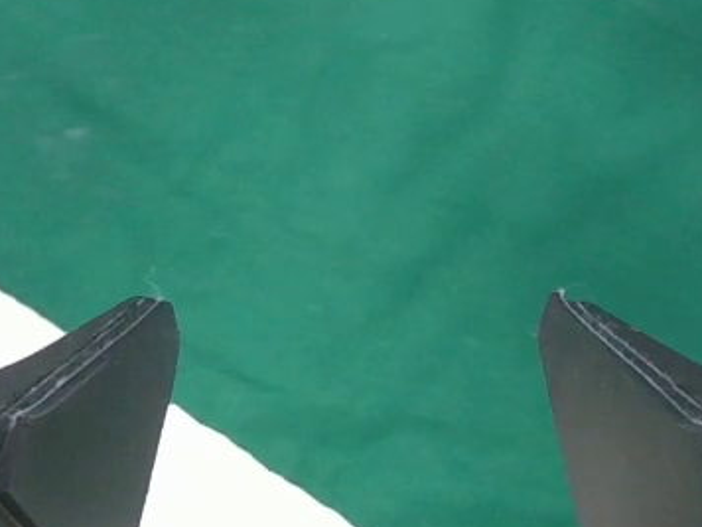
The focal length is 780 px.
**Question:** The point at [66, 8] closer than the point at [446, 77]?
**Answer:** no

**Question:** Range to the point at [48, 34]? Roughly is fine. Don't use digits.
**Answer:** thirty-nine centimetres

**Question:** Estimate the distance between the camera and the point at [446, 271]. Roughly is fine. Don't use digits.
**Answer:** thirty-six centimetres

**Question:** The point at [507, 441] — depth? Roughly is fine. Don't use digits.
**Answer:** thirty-eight centimetres

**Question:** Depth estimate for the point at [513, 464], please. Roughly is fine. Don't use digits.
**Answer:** thirty-eight centimetres

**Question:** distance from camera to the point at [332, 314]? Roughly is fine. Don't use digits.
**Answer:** thirty-nine centimetres

